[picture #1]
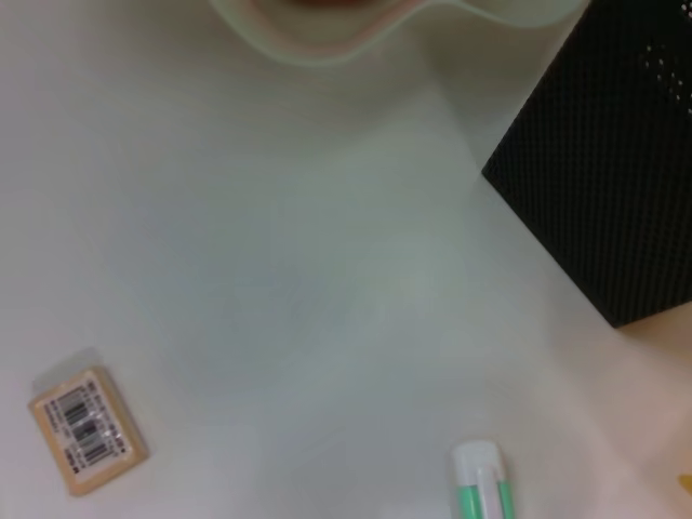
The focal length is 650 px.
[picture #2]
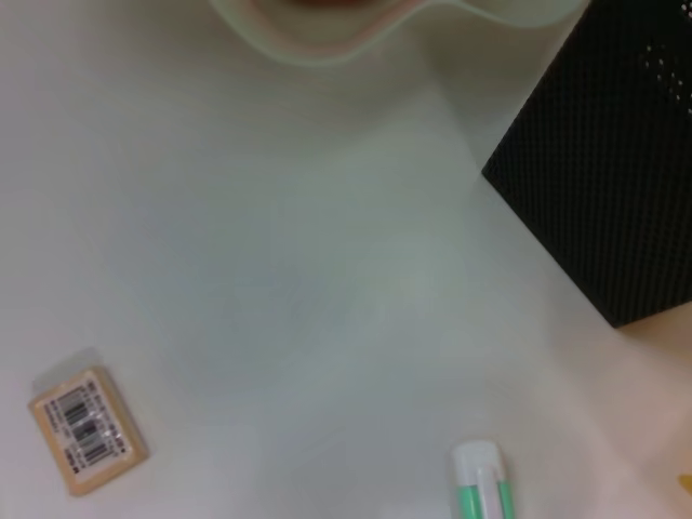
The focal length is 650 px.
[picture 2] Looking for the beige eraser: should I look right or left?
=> left
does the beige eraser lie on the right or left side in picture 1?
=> left
